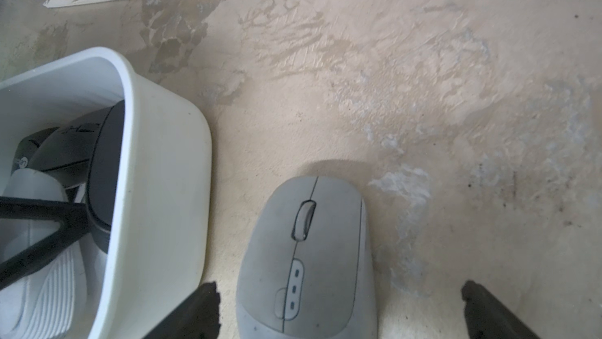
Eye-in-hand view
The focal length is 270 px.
Need the left-right offset of the white mouse at [305, 284] wrt the fingertips. Measure in millimeters. Reply in plain English.
For the white mouse at [305, 284]: 16 mm to the left.
Report the distance the white mouse at [305, 284] lies ahead of the fingertips along the gripper's heading. Measure in millimeters. Reply in plain English.
The white mouse at [305, 284]: 19 mm.
